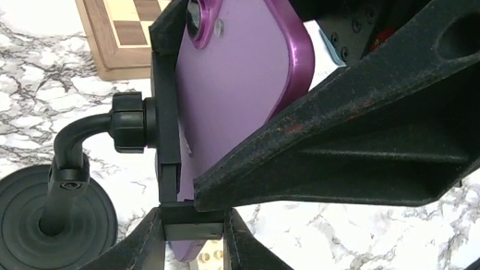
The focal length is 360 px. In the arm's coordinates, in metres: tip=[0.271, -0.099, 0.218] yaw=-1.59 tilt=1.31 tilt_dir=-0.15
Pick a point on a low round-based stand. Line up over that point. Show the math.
Low round-based stand: pixel (10, 243)
Going straight down, the gripper lands at: (195, 217)
Error right in the picture ≈ -0.075 m
Error up in the picture ≈ 0.019 m, ignoring height (the point only appears below the landing spot because of the viewpoint)
Picture right, in the arm's axes = (cos(yaw), sin(yaw)) = (cos(-1.59), sin(-1.59)) = (-0.019, -1.000)
Picture up, in the arm's axes = (-sin(yaw), cos(yaw)) = (1.000, -0.019)
Move = error right × picture right + error up × picture up = -0.075 × (-0.019, -1.000) + 0.019 × (1.000, -0.019) = (0.020, 0.075) m
Goal = tip + move = (0.271, -0.099) + (0.020, 0.075) = (0.291, -0.024) m
Distance to move = √(0.020² + 0.075²) = 0.078 m
Lined up before moving (within 0.02 m)? 0.078 ≥ 0.02, so no
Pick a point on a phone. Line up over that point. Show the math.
Phone: pixel (246, 56)
Going straight down, the gripper lands at: (195, 217)
Error right in the picture ≈ -0.011 m, ignoring height (the point only appears right of the landing spot because of the viewpoint)
Error up in the picture ≈ 0.031 m
Picture right, in the arm's axes = (cos(yaw), sin(yaw)) = (cos(-1.59), sin(-1.59)) = (-0.019, -1.000)
Picture up, in the arm's axes = (-sin(yaw), cos(yaw)) = (1.000, -0.019)
Move = error right × picture right + error up × picture up = -0.011 × (-0.019, -1.000) + 0.031 × (1.000, -0.019) = (0.031, 0.010) m
Goal = tip + move = (0.271, -0.099) + (0.031, 0.010) = (0.302, -0.089) m
Distance to move = √(0.031² + 0.010²) = 0.033 m
Lined up before moving (within 0.02 m)? 0.033 ≥ 0.02, so no
